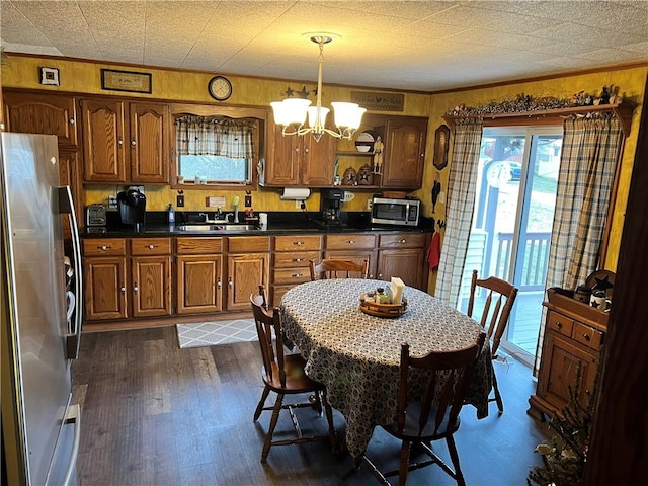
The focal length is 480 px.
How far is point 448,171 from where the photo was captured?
5.18 metres

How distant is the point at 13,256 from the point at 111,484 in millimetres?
1808

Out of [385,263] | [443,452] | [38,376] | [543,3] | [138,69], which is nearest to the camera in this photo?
[38,376]

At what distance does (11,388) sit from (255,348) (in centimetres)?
315

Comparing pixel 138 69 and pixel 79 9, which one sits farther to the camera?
pixel 138 69

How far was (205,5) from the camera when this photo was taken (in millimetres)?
2305

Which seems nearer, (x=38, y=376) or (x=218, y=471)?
(x=38, y=376)

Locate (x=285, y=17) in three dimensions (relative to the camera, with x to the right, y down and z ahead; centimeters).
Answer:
(-20, -115, 245)

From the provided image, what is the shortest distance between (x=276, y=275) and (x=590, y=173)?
2.99m

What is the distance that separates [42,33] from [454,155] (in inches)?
145

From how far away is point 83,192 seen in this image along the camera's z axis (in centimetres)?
454

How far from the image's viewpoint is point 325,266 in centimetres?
393

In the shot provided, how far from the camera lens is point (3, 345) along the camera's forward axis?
1186 mm

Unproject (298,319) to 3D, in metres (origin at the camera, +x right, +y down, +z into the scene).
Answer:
(-0.16, 0.46, 2.89)

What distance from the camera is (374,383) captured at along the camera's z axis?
236 cm

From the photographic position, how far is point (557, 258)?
372 centimetres

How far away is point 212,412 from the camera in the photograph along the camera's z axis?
128 inches

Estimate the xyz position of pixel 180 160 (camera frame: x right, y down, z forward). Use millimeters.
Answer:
(-1522, -876, 5086)

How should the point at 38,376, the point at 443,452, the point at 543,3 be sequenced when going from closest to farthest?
the point at 38,376, the point at 543,3, the point at 443,452

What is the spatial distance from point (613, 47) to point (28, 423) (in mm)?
3326

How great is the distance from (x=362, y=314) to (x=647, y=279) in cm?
257

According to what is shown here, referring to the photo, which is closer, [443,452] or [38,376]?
[38,376]

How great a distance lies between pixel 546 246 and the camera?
439 cm
